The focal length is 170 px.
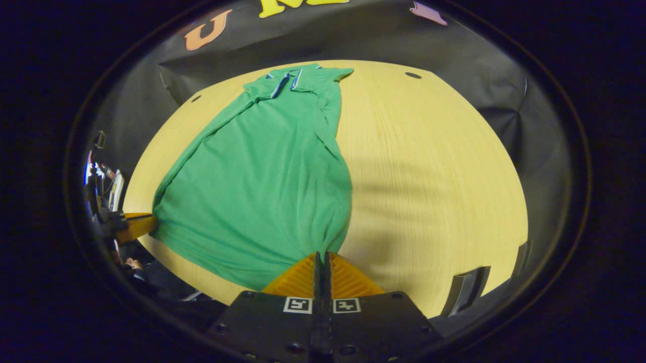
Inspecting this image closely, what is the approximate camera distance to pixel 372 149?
0.641 feet

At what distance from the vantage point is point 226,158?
205 millimetres

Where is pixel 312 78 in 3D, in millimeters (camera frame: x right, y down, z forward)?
(-29, -293, 307)

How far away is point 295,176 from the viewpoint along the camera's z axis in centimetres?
18.1

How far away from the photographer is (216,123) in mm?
252

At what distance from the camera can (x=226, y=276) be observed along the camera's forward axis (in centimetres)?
13.1

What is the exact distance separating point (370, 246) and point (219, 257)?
6.60 inches

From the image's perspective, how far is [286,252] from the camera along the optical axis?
5.68 inches

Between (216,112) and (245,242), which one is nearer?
(245,242)

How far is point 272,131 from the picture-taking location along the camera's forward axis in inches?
8.82

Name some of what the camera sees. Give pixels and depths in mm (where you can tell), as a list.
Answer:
- round wooden table [434, 166]: 176 mm
- black cloth wall [353, 40]
- green shirt [263, 171]: 189 mm

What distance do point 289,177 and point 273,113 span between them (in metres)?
0.156

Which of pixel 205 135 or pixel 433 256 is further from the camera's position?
pixel 205 135

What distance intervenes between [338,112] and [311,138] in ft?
0.256

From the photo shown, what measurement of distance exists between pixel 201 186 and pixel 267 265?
0.512 ft

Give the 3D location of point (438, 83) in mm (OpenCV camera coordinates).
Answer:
(365, -370, 312)

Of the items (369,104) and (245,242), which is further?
(369,104)

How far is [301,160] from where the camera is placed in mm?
192
